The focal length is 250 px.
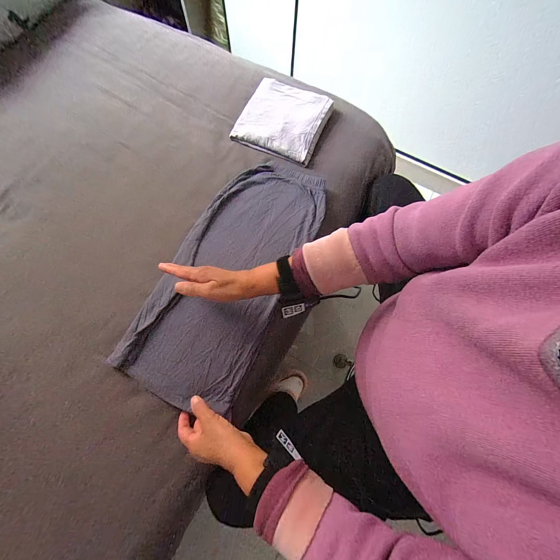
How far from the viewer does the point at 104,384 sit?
0.430m

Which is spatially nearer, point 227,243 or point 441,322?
point 441,322

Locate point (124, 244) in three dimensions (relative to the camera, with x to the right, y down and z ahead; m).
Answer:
(-0.326, -0.074, 0.519)

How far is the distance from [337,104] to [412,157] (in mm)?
596

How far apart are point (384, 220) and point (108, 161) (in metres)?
0.603

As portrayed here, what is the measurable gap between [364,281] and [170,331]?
1.158 feet

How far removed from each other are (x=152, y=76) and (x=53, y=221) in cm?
43.8

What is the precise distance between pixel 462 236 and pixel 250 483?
367 mm

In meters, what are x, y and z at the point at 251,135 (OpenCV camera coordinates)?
(-0.065, -0.335, 0.575)

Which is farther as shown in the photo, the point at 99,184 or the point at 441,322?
the point at 99,184

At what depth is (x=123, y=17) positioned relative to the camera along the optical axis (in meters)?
0.729

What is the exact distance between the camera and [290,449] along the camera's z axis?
373 millimetres

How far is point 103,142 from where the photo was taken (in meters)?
0.577

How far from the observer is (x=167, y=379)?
1.433 ft

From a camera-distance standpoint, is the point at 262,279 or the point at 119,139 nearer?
the point at 262,279

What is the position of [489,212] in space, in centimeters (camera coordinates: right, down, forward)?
(17.9, -5.8, 21.3)

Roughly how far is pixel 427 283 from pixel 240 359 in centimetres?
33.6

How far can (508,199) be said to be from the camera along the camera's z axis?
0.653ft

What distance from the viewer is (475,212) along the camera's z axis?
0.721 feet

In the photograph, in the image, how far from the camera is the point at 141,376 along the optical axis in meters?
0.432

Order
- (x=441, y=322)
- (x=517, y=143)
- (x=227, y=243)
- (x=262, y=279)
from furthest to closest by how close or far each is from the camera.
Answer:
(x=517, y=143) > (x=227, y=243) > (x=262, y=279) > (x=441, y=322)

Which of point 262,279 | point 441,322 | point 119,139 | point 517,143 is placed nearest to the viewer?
point 441,322

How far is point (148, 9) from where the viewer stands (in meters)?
1.326
